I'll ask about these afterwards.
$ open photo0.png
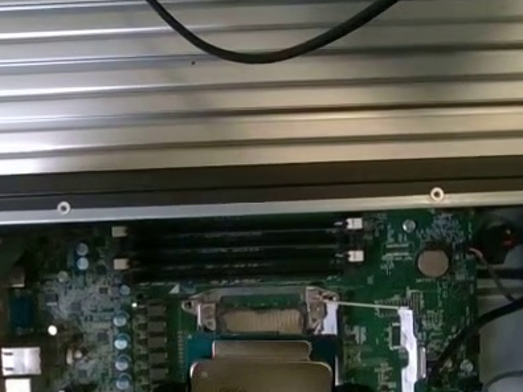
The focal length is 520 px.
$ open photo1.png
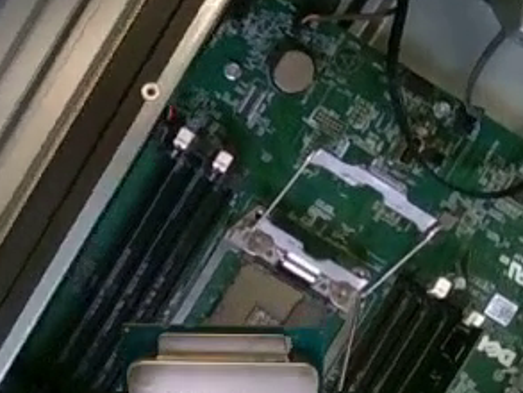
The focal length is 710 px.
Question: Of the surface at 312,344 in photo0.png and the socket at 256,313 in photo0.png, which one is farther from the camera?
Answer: The socket at 256,313 in photo0.png

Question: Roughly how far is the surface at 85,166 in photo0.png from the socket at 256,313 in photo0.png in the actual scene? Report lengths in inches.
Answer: Roughly 6.1 in

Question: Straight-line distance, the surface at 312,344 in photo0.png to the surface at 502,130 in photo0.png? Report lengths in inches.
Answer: Roughly 11.6 in

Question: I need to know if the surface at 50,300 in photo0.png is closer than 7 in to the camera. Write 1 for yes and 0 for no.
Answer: 0

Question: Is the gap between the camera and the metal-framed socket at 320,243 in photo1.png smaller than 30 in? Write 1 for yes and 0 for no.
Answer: 1

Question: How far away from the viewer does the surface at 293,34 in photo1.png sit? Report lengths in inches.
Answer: Roughly 13.4 in

